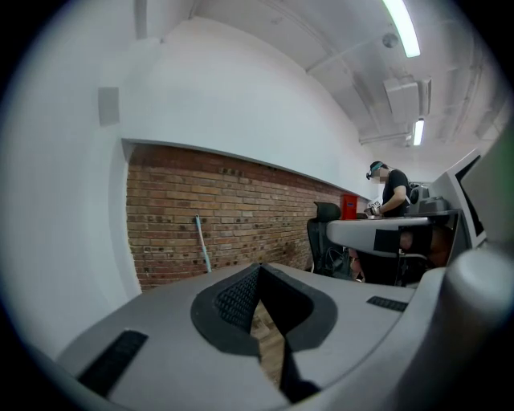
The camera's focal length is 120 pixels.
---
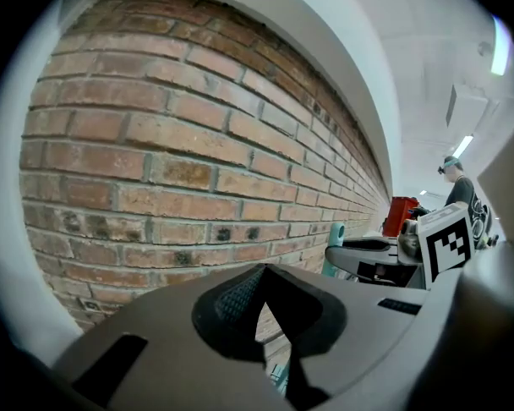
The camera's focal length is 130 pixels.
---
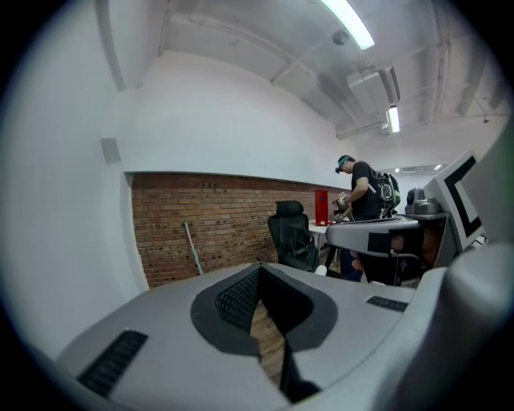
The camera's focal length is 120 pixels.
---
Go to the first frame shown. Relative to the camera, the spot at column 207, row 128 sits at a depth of 70 centimetres.
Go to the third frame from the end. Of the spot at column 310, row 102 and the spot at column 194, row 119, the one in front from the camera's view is the spot at column 194, row 119.
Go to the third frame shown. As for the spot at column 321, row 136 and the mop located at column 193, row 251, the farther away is the spot at column 321, row 136.
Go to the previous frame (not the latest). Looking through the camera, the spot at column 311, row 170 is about 38 centimetres away.
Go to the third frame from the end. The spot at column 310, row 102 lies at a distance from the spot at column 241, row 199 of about 155 centimetres.
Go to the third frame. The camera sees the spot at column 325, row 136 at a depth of 229 centimetres.
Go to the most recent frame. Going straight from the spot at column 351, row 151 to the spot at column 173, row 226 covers 504 centimetres.
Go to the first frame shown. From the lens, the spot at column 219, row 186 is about 93 centimetres away.
